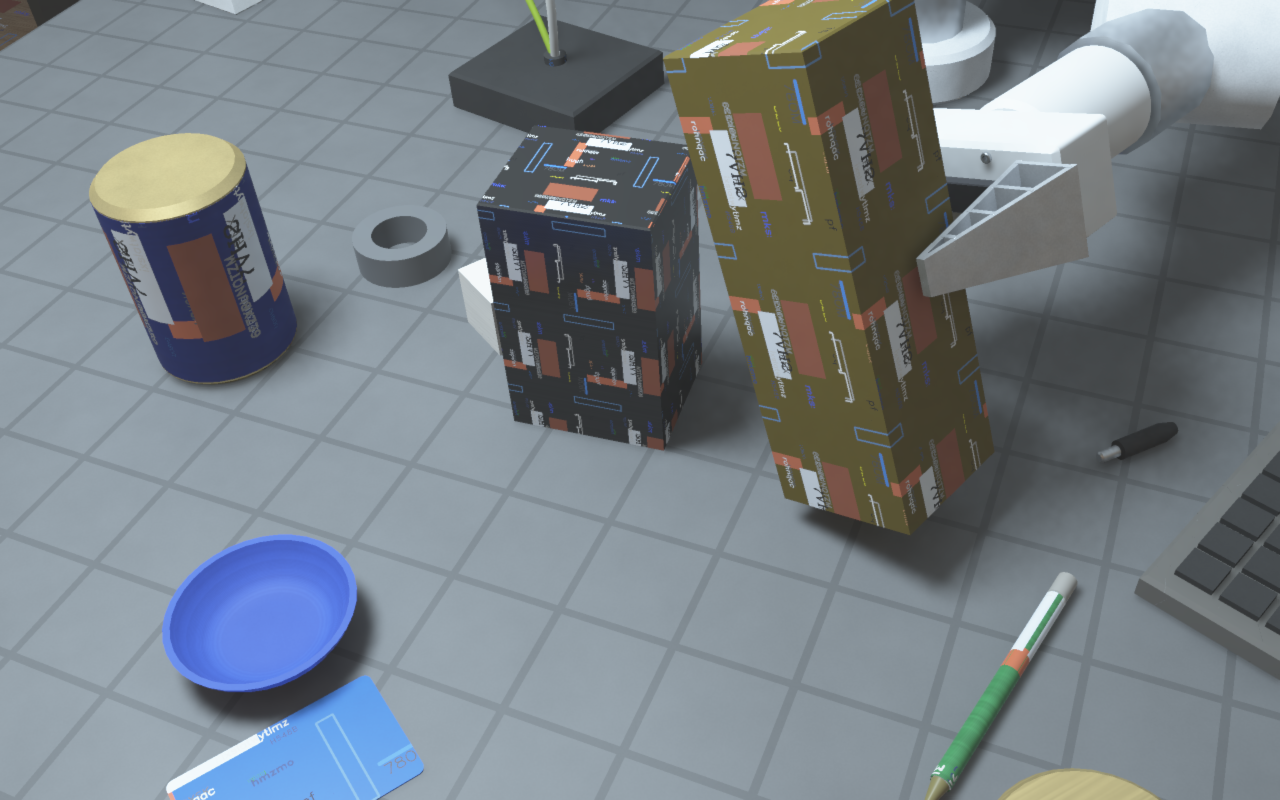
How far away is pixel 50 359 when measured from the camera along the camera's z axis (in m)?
0.67

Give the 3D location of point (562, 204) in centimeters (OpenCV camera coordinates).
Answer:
(-3.3, -8.2, 51.8)

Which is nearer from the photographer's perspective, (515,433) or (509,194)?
(509,194)

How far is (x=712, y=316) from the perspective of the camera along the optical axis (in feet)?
2.17

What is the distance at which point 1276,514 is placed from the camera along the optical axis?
0.52 metres

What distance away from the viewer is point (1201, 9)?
57.4 centimetres

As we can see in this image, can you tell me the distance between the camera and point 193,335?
0.62 meters

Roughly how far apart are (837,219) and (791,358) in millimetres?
75

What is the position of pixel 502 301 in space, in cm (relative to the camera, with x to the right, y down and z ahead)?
(-6.2, -4.4, 55.7)

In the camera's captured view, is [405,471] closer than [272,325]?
Yes

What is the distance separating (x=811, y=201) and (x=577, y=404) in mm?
188

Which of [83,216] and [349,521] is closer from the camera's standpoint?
[349,521]

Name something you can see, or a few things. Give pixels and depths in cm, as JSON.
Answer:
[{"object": "box", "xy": [596, 282], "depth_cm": 53.1}, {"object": "card", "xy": [313, 755], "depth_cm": 48.1}]

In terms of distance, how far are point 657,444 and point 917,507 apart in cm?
13.9

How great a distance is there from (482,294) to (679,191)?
14.2cm

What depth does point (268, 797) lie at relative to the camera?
46.9cm

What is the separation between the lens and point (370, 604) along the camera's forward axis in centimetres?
53.4

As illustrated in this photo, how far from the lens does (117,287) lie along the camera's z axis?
0.71m
